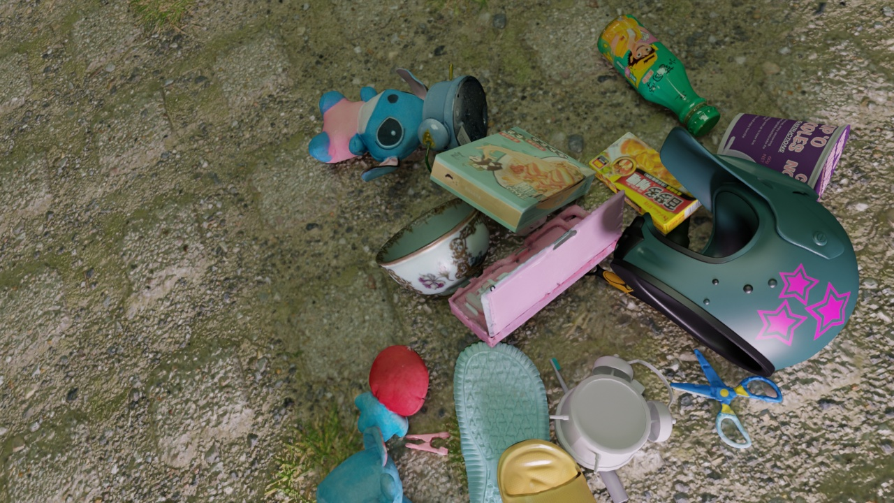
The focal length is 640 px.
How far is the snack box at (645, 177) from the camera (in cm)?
86.6
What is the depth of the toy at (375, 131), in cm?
97.4
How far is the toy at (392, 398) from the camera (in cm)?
84.5
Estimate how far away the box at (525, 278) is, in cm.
79.8
